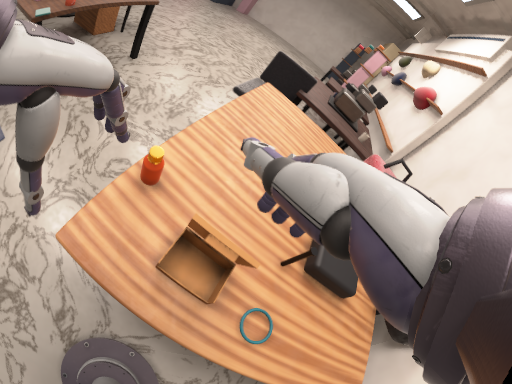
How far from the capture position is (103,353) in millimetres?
653

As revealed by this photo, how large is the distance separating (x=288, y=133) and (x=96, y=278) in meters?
1.085

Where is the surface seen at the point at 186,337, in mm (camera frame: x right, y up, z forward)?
(-168, -351, 416)

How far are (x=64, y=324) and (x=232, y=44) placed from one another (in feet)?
15.120

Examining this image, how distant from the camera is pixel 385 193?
0.214 feet

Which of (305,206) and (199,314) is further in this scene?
(199,314)

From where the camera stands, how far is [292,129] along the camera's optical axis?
3.936ft

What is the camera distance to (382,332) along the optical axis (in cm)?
89.2

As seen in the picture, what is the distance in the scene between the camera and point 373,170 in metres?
0.084

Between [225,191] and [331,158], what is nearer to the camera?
[331,158]

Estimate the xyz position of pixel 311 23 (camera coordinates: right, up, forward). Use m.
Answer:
(2.007, 6.094, 5.896)

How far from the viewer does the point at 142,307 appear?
1.313 feet

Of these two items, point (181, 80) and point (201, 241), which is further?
point (181, 80)

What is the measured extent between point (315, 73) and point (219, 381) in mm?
7194

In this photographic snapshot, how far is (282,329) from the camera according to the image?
558 mm

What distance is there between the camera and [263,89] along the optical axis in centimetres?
128.4

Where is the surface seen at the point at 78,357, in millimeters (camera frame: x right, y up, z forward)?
(-871, -812, 559)

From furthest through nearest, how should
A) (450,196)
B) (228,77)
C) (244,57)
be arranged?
(244,57) → (228,77) → (450,196)

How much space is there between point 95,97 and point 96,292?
114.3cm

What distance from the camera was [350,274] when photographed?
28.68 inches

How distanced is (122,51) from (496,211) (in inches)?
115.11

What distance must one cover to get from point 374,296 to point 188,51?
10.964ft

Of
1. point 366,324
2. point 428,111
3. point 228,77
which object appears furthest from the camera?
point 228,77
